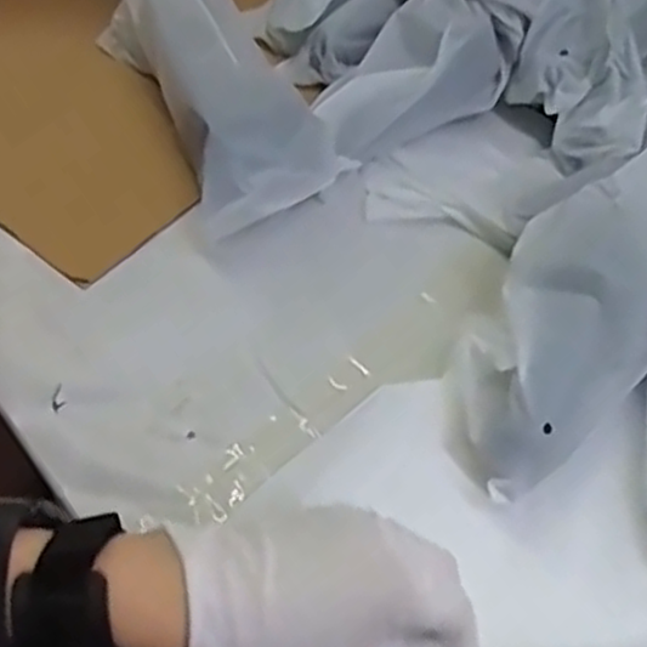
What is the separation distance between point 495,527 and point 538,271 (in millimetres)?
132

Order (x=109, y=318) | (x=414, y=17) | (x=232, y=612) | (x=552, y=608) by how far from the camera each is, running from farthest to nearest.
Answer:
(x=414, y=17) → (x=109, y=318) → (x=552, y=608) → (x=232, y=612)

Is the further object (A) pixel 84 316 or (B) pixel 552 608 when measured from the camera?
(A) pixel 84 316

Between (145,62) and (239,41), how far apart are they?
0.107m

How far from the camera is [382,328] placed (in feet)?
1.647

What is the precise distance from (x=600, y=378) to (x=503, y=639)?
0.432 ft

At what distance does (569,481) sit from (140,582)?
0.735 feet

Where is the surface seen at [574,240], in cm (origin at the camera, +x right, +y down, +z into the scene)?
(13.2, -4.4, 47.1)

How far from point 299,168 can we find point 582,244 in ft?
0.519

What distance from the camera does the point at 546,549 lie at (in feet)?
1.443

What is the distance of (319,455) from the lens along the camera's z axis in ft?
1.456

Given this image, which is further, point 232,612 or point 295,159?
point 295,159

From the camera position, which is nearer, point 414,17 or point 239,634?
point 239,634

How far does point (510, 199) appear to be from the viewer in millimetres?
555

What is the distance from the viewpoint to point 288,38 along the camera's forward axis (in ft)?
2.020

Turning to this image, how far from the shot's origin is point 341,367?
48.7 cm

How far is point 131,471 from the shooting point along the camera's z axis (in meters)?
0.433

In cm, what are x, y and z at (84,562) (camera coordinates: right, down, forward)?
(-8.7, 8.7, 32.2)

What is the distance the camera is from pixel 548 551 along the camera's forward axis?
1.441 feet

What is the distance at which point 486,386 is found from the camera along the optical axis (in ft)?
1.481

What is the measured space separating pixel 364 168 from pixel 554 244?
136 mm

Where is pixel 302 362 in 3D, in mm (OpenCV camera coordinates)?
(-11, 21, 480)

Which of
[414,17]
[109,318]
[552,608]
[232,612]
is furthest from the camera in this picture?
[414,17]
